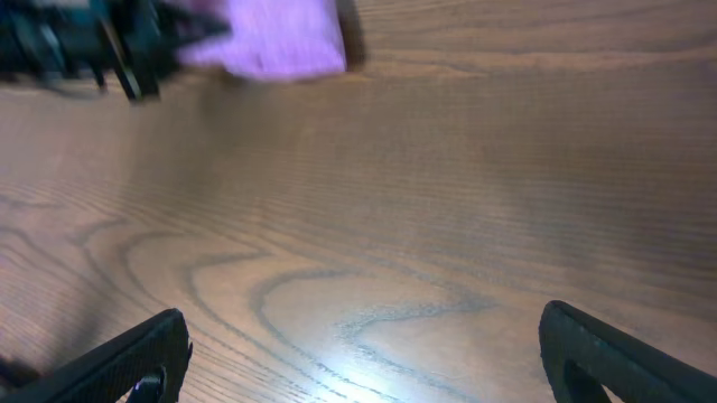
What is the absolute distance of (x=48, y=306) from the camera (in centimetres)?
44.6

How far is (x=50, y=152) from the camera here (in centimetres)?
55.8

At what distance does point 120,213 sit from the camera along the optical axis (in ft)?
1.443

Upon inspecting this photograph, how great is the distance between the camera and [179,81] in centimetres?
47.3

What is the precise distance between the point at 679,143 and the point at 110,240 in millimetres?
546

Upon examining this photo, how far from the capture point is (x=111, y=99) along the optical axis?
20.97 inches

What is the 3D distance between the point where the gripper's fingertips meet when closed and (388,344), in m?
0.185

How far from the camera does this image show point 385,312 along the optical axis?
0.272 meters

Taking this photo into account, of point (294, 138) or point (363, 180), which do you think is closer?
point (363, 180)

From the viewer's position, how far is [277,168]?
35.9 centimetres

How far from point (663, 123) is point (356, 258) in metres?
0.230

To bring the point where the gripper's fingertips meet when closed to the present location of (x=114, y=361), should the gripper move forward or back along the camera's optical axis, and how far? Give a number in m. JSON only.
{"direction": "back", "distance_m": 0.023}

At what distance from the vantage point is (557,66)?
0.275 m

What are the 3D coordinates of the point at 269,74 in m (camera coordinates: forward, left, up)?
(0.365, 0.086, 0.126)

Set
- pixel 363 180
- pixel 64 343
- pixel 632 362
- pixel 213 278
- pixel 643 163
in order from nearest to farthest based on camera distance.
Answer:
1. pixel 632 362
2. pixel 643 163
3. pixel 363 180
4. pixel 213 278
5. pixel 64 343

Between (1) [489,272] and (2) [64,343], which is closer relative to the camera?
(1) [489,272]

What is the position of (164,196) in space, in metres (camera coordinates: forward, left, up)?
(0.416, 0.219, 0.004)

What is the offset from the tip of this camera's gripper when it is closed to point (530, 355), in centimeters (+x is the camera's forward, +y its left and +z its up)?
(13.2, -11.0, -6.3)

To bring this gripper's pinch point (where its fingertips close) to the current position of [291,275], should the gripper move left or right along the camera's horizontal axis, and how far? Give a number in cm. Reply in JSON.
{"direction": "left", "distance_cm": 5.5}

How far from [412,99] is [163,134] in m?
0.320

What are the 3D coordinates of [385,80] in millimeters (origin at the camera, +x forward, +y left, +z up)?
(338, -29, 112)

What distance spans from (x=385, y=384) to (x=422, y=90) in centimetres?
23.8

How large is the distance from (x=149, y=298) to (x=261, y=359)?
159mm

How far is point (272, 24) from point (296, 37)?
0.023 meters

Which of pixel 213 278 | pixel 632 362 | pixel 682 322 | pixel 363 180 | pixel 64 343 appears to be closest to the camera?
pixel 632 362

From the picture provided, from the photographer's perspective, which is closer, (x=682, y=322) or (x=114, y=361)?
(x=114, y=361)

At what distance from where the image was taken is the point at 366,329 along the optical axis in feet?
0.898
